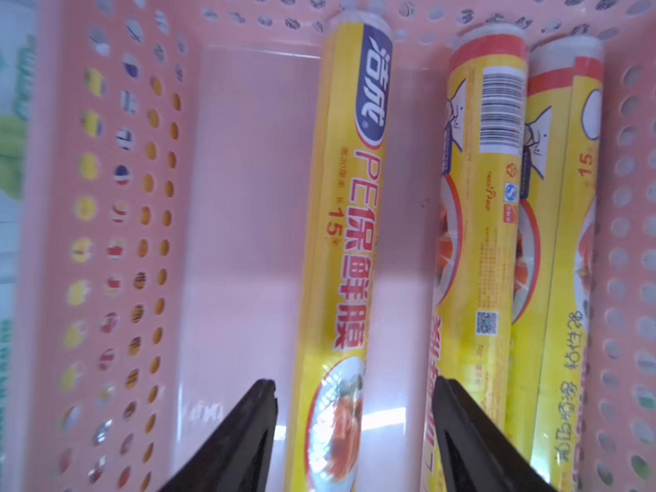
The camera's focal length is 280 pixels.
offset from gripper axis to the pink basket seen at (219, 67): 8.3 cm to the left, then 10.2 cm up
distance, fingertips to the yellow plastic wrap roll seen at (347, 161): 9.7 cm
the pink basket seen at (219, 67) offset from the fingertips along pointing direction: 13.1 cm
